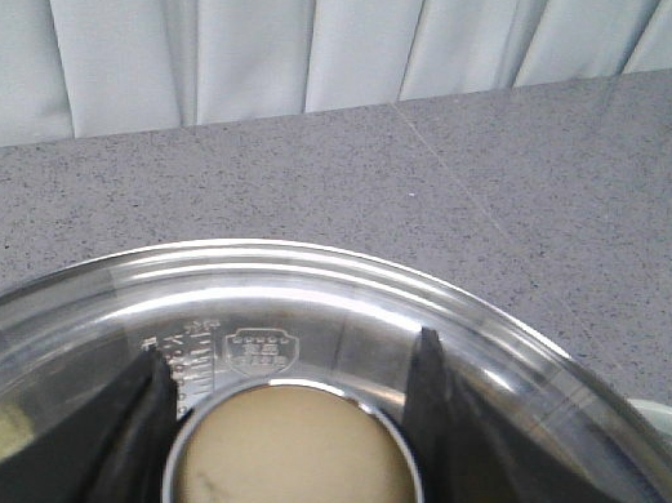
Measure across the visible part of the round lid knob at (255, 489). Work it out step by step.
Real span ~ 3.9 cm
Opposite edges: (163, 489), (424, 489)
Span in pixels = 424 - 163 = 261 px
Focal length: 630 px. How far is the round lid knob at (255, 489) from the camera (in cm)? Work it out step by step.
Distance from the camera = focal length * real span / span in pixels = 630 * 3.9 / 261 = 9.4 cm
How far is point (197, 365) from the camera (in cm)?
21.4
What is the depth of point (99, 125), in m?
0.48
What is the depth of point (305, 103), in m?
0.55
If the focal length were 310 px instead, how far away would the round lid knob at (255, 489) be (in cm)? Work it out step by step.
Distance from the camera = focal length * real span / span in pixels = 310 * 3.9 / 261 = 4.6 cm
